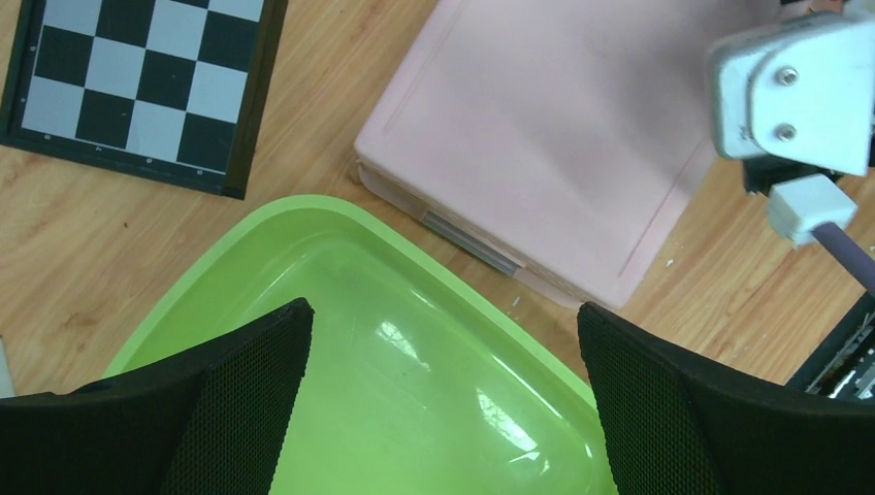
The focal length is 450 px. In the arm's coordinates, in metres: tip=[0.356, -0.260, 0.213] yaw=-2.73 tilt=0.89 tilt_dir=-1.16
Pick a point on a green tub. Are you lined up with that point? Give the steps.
Green tub: at (442, 407)
Going straight down, the gripper lands at: (445, 286)
Error right in the image ≈ -0.002 m
Error up in the image ≈ -0.100 m
Image right, in the arm's axes = (cos(yaw), sin(yaw)) = (cos(-2.73), sin(-2.73)) = (-0.916, -0.400)
Image up, in the arm's axes = (-sin(yaw), cos(yaw)) = (0.400, -0.916)
Move = error right * image right + error up * image up = -0.002 * (-0.916, -0.400) + (-0.100) * (0.400, -0.916) = (-0.038, 0.092) m
Target = tip + move = (0.356, -0.260) + (-0.038, 0.092) = (0.318, -0.168) m
Distance to move = sqrt((-0.038)^2 + 0.092^2) = 0.100 m
Lined up (within 0.02 m)? 0.100 >= 0.02, so no
